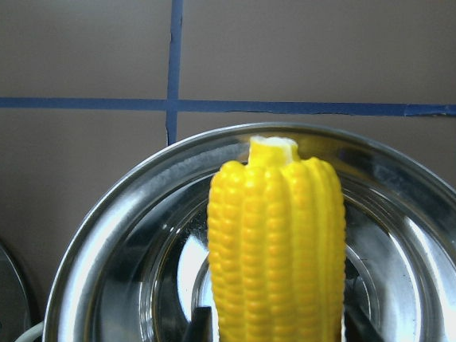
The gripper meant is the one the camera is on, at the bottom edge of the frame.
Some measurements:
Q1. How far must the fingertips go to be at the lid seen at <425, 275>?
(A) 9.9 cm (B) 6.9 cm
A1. (A) 9.9 cm

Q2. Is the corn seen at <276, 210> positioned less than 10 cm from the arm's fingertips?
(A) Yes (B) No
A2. (A) Yes

